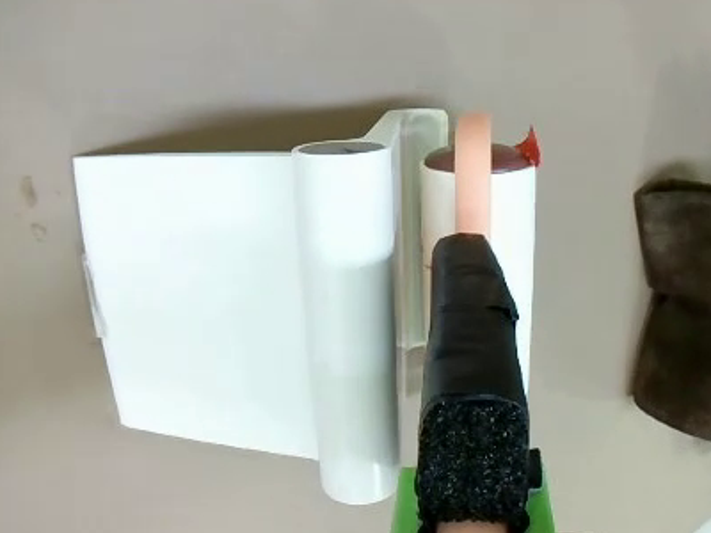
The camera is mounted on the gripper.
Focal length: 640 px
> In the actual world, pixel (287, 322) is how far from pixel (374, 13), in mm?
130 mm
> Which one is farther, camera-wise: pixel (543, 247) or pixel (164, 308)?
pixel (543, 247)
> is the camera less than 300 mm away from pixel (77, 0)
yes
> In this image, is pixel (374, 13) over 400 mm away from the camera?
no
